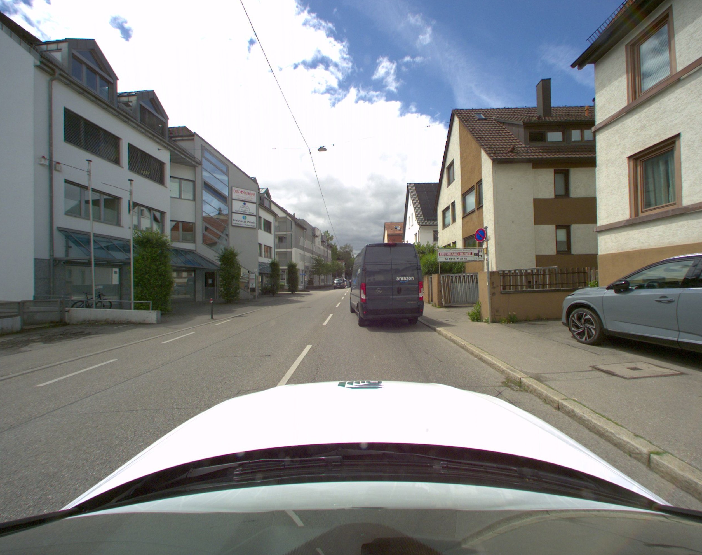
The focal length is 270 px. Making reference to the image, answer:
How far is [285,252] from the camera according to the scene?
4706 cm

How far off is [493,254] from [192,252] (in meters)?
20.3

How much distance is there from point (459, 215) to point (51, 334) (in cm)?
1994

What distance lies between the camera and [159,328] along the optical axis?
379 inches

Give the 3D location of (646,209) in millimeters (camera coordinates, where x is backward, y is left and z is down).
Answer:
(-6527, -7286, -1664)

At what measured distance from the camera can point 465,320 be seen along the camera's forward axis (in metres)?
9.24

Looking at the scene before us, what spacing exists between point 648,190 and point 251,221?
23.1 meters

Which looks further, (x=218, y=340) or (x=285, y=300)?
(x=285, y=300)

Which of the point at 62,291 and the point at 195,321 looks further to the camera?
the point at 62,291

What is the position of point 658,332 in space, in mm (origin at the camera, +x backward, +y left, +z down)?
(-3926, -4560, 805)

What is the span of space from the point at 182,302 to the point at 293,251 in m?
26.8

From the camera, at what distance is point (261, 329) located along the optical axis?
9100 mm

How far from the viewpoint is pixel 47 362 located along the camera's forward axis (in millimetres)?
5717

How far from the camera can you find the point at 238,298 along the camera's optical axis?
65.0 feet

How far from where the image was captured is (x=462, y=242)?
17615mm

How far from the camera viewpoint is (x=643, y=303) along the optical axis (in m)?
4.12

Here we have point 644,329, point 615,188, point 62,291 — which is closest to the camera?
point 644,329

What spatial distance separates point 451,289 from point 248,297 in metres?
15.2

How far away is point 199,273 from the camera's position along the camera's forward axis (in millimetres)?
20859

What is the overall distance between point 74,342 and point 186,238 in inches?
598

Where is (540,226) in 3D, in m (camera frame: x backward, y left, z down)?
(-13.55, -9.64, -2.54)

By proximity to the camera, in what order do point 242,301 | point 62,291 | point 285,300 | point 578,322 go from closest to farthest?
point 578,322
point 62,291
point 242,301
point 285,300

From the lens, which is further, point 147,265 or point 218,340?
point 147,265
